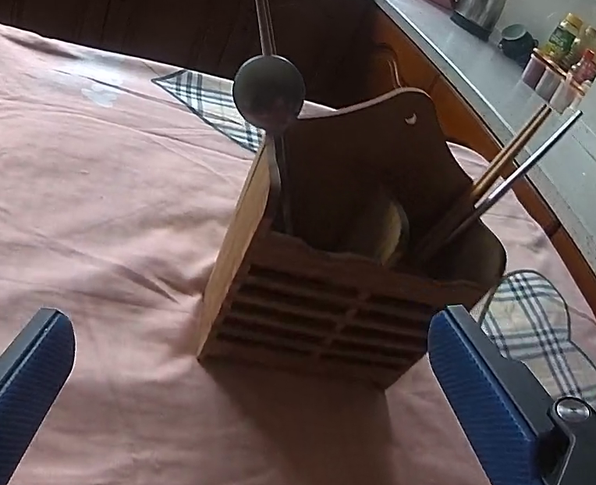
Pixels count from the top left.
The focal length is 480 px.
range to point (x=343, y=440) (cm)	29.6
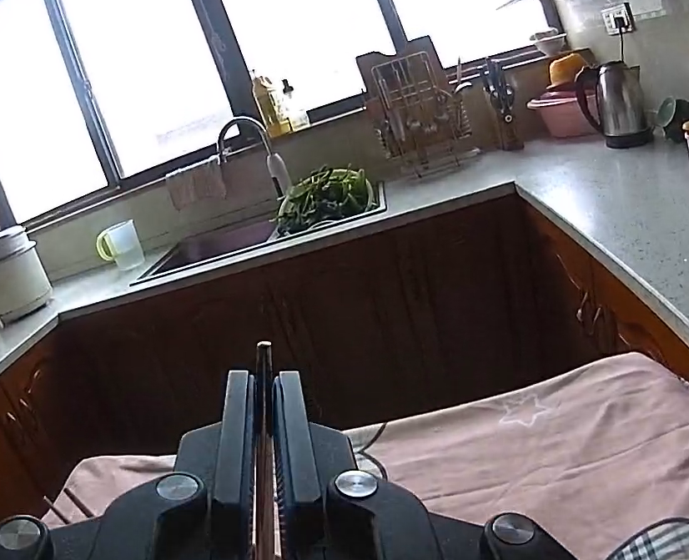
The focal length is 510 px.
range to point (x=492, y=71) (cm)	152.2
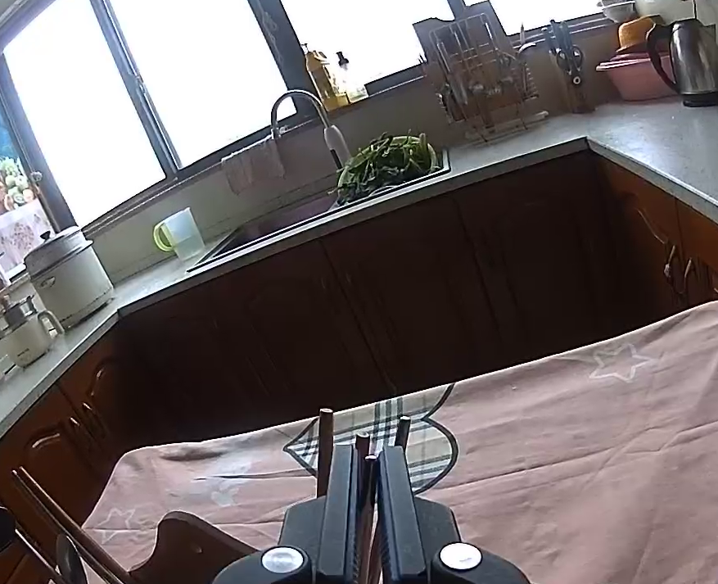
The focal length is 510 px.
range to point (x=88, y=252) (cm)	161.3
